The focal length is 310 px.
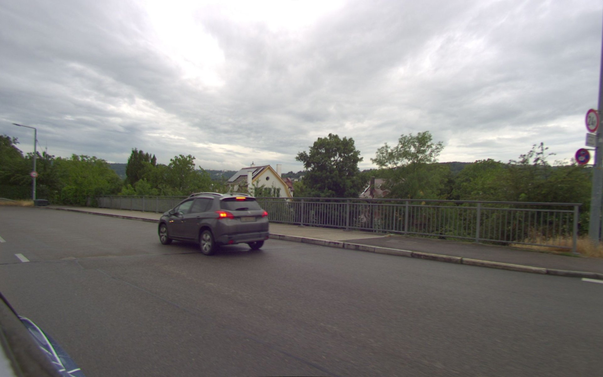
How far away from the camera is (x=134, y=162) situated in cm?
3637

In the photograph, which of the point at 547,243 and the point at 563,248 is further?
the point at 547,243

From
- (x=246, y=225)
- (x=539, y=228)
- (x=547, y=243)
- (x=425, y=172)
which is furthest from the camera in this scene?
(x=425, y=172)

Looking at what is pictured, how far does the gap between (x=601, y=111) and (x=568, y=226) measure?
3.30 m

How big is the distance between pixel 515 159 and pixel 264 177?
130 feet

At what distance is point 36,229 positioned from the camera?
13814 millimetres

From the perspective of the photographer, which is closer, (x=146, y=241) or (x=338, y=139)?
(x=146, y=241)

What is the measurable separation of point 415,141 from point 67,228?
104 ft

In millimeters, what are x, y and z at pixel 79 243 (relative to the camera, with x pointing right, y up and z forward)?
(-6542, -1642, 9442)

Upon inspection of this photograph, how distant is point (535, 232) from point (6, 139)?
5818 cm

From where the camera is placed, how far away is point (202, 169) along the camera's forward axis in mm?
37003

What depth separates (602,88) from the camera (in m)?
7.90

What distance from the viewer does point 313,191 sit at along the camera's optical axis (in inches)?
1270

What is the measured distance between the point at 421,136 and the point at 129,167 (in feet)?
114

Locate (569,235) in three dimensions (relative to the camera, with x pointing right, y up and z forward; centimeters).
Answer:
(797, -135, 915)

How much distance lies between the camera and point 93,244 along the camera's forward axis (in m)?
9.35

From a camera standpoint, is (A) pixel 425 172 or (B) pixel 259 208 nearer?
(B) pixel 259 208

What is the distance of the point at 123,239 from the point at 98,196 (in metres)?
24.9

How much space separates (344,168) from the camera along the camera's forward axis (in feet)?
105

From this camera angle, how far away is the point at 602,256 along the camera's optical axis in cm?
735

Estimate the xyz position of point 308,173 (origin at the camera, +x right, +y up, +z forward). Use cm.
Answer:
(126, 150, 3385)

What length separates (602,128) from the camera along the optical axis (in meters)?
7.86

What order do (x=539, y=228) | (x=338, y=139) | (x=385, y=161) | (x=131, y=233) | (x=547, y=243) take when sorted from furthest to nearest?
1. (x=385, y=161)
2. (x=338, y=139)
3. (x=131, y=233)
4. (x=539, y=228)
5. (x=547, y=243)
